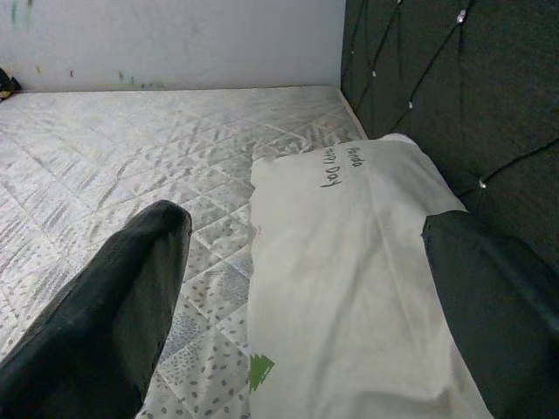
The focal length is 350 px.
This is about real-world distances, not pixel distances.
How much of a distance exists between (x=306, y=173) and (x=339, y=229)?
6.58 inches

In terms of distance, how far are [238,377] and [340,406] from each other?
7.81 inches

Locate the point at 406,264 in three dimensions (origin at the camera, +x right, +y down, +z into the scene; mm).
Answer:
(134, 62, 374)

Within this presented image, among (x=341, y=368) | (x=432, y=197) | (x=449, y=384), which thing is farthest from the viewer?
(x=432, y=197)

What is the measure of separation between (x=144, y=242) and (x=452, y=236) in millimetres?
72

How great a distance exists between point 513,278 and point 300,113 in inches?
44.91

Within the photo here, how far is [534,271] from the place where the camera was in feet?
0.223

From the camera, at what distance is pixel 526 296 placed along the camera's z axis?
2.52 inches

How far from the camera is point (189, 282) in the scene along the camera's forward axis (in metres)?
0.590

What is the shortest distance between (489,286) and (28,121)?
4.611ft

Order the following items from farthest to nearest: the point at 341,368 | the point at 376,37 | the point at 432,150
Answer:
1. the point at 376,37
2. the point at 432,150
3. the point at 341,368

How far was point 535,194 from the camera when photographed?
1.252 feet

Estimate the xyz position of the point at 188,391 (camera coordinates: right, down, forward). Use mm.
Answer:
(-115, 234, 447)

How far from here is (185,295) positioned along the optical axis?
56.7 cm

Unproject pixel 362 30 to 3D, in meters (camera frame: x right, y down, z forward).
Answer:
(0.236, -0.496, 1.004)

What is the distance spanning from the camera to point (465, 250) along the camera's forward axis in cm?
8.2

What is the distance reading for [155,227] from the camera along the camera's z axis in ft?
0.265

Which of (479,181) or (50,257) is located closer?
(479,181)

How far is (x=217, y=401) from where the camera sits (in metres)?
0.438

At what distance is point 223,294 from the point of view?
57.2cm

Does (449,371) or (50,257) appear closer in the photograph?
(449,371)

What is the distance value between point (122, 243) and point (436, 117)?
2.041ft

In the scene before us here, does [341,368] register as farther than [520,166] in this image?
No
